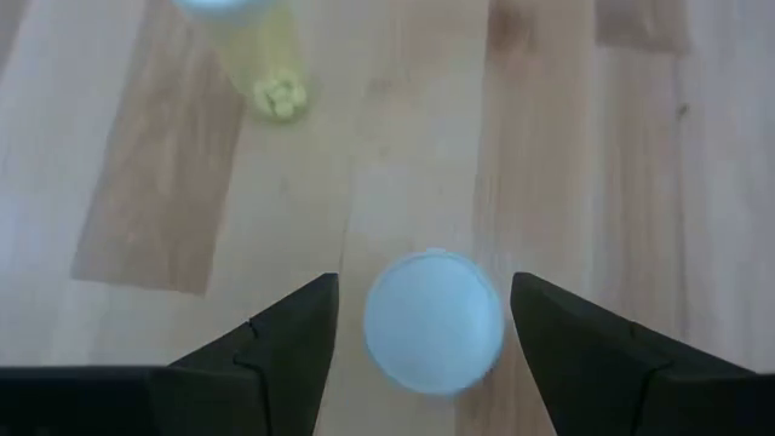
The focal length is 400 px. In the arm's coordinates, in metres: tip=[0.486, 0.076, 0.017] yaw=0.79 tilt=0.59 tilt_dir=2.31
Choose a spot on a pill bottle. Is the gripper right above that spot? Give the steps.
Pill bottle: at (435, 326)
Where the gripper would land: (428, 287)
Gap right in the picture ≈ -0.004 m
Gap up in the picture ≈ -0.009 m
Picture right, in the arm's axes = (cos(yaw), sin(yaw)) = (cos(0.79), sin(0.79)) = (0.704, 0.710)
Picture up, in the arm's axes = (-sin(yaw), cos(yaw)) = (-0.710, 0.704)
Move = gap right × picture right + gap up × picture up = -0.004 × (0.704, 0.710) + (-0.009) × (-0.710, 0.704) = (0.004, -0.009) m
New position = tip + move = (0.486, 0.076) + (0.004, -0.009) = (0.490, 0.067) m
Distance to move = √(0.004² + (-0.009)²) = 0.010 m
Lined up (within 0.02 m)? 0.010 < 0.02, so yes
